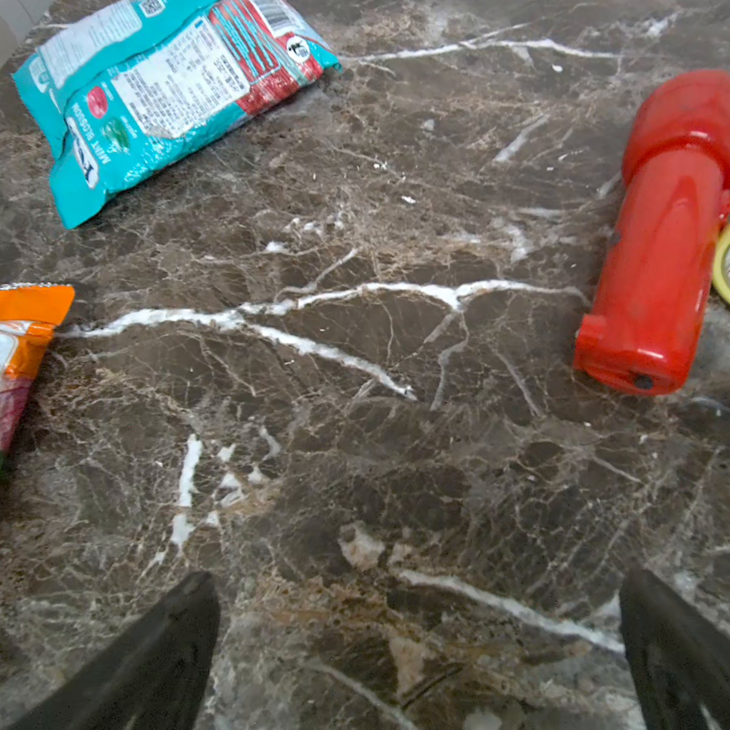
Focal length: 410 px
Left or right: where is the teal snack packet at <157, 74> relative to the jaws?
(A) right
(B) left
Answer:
(B) left
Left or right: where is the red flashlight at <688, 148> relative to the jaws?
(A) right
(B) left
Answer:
(A) right
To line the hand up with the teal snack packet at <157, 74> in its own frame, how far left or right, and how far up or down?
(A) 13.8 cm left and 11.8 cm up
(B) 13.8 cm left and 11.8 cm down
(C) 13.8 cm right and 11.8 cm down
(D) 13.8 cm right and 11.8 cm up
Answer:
(A) 13.8 cm left and 11.8 cm up
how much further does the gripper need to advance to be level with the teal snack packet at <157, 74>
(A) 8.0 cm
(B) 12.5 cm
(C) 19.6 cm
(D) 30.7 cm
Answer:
(C) 19.6 cm
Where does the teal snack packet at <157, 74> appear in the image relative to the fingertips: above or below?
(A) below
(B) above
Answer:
(B) above
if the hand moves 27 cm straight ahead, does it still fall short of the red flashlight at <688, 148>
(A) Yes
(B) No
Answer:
(B) No
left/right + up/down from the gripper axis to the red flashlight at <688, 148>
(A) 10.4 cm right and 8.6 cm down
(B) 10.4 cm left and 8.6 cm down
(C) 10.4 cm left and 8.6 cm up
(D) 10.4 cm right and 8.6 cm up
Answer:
(D) 10.4 cm right and 8.6 cm up
